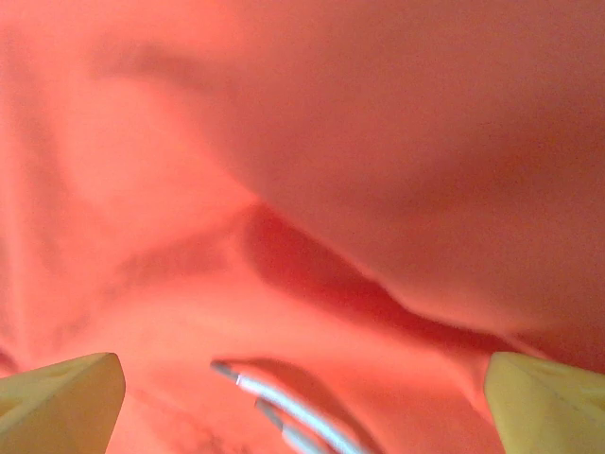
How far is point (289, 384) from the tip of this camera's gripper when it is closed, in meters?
0.052

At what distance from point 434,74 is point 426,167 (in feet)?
0.092

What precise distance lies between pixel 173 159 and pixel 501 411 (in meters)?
0.143

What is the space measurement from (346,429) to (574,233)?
0.096 m

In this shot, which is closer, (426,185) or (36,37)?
(426,185)

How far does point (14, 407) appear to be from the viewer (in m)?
0.067

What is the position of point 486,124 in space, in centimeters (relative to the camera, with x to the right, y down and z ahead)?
(5.3, -3.1, 10.7)

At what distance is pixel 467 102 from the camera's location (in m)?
0.109

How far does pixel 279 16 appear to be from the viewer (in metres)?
0.132

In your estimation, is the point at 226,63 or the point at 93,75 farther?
the point at 93,75

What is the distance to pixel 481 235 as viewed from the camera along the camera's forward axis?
0.110 metres

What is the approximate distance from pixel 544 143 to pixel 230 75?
109 mm

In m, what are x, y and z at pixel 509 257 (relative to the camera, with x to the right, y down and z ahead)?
(0.060, 0.008, 0.107)

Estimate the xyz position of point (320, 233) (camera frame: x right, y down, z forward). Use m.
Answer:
(0.006, 0.001, 0.131)

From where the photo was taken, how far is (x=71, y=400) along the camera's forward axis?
74mm

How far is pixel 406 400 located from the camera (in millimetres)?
122

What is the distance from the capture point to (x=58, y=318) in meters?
0.198

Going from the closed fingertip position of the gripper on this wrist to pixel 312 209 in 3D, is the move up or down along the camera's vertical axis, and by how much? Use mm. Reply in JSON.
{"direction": "up", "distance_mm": 43}

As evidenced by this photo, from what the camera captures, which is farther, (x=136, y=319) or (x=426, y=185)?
(x=136, y=319)

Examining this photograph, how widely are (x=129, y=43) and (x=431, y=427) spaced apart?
193 mm

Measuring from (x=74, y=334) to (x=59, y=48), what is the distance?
14.5 cm

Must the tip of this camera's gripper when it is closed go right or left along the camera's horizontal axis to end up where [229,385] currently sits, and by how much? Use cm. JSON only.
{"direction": "left", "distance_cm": 3.1}

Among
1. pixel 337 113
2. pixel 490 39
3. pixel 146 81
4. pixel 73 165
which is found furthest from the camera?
pixel 73 165

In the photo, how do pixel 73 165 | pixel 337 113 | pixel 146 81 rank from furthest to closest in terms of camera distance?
1. pixel 73 165
2. pixel 146 81
3. pixel 337 113

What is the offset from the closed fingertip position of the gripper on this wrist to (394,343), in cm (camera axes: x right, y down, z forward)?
(3.0, 0.2, 2.9)

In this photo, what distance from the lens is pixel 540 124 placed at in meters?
0.102

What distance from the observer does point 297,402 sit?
5.42 inches
